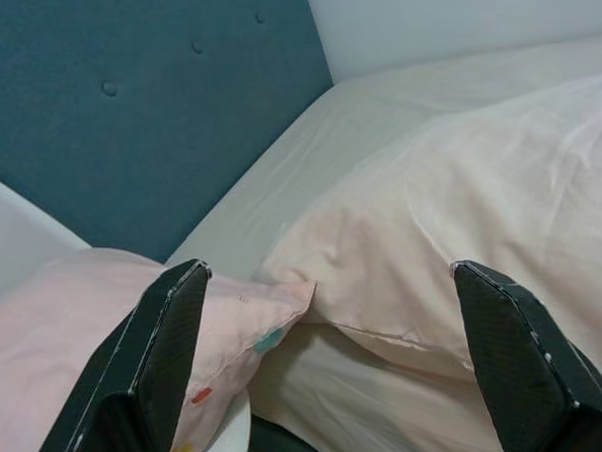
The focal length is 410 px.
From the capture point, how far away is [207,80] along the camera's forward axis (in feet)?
2.683

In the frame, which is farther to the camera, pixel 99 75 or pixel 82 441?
pixel 99 75

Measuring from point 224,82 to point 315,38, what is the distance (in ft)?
1.199

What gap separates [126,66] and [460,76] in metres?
0.657

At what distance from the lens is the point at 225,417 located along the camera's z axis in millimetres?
380

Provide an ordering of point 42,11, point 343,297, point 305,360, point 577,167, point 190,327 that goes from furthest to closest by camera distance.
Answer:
1. point 42,11
2. point 305,360
3. point 343,297
4. point 577,167
5. point 190,327

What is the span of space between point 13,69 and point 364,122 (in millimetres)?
609

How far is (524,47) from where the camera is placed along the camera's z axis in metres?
0.874

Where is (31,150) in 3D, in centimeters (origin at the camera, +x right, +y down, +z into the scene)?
(-37.8, -10.6, 58.0)

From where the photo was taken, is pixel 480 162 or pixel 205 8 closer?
pixel 480 162

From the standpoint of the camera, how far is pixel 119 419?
6.8 cm

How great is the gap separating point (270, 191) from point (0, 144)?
0.427m

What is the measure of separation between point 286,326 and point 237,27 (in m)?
0.717

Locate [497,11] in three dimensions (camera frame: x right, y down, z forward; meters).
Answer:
(0.420, -0.459, 0.869)

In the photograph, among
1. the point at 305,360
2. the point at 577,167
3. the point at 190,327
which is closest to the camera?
the point at 190,327

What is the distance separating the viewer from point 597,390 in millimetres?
68

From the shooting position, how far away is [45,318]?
360 mm

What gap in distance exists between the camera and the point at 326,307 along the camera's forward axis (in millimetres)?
382

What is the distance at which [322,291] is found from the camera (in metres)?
0.384

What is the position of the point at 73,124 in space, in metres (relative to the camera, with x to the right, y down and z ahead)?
(-0.344, -0.154, 0.624)

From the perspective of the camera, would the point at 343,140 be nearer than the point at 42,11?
No

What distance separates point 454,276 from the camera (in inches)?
4.57

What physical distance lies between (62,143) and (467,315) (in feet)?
2.160
